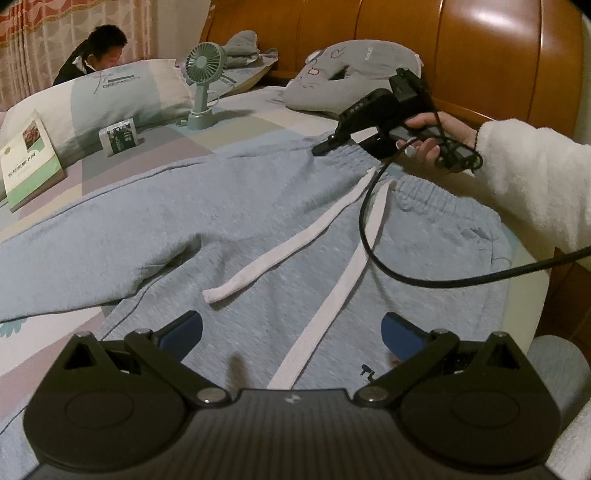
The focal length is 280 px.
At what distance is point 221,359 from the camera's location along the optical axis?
0.174 metres

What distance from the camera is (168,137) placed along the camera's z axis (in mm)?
524

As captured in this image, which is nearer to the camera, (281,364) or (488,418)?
(488,418)

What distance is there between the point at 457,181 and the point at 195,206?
0.374 meters

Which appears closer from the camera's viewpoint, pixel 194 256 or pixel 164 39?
pixel 194 256

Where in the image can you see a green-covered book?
[27,162]

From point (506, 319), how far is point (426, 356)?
0.188 m

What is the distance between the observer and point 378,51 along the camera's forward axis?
51.6 centimetres

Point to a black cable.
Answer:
[431,284]

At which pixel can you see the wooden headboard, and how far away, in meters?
(443, 48), 0.455 meters

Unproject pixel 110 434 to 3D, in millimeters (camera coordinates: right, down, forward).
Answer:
(-38, 38, 38)

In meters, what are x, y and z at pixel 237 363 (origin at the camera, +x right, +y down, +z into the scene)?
(-0.037, 0.076, 0.173)

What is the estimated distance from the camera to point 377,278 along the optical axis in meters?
0.224

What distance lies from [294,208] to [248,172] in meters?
0.114

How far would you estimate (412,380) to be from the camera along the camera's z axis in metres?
0.062

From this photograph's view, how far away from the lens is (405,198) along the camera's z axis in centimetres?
29.3

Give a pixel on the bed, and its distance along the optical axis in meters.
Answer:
[236, 125], 0.559 meters

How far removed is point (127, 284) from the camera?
0.678 ft

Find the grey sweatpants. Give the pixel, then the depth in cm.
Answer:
[184,214], 29.7 cm

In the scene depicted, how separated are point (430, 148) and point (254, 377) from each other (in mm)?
320

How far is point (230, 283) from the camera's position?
0.704ft

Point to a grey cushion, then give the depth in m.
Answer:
(351, 77), 0.568 m

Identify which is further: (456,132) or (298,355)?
(456,132)
